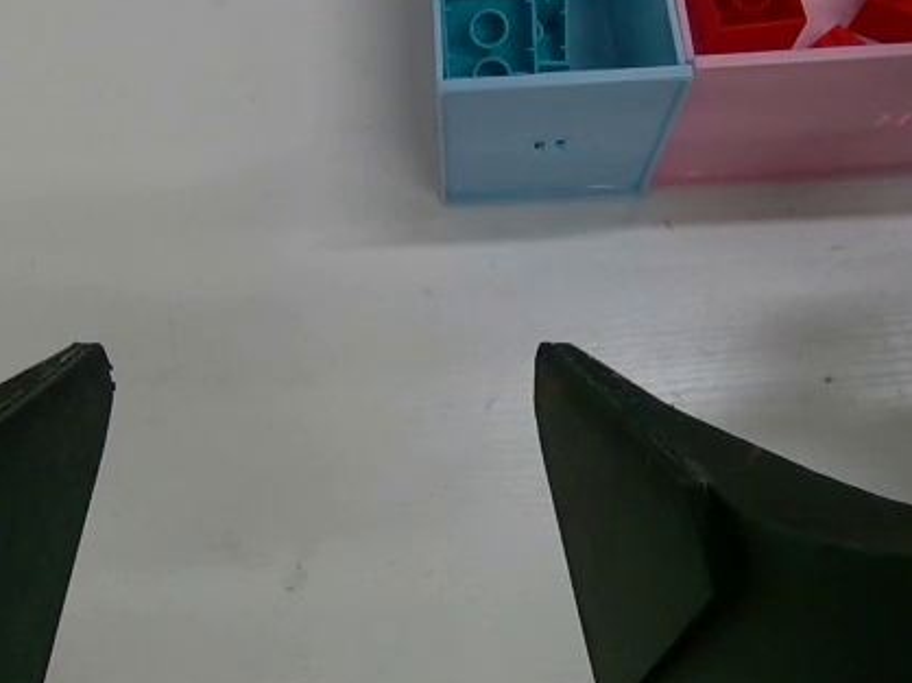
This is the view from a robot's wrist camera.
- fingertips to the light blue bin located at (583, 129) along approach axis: 0.124 m.
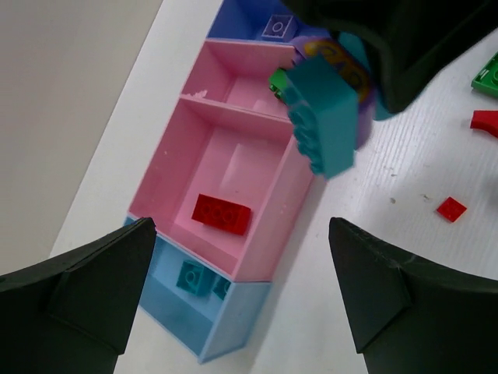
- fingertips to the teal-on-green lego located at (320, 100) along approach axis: 0.034 m.
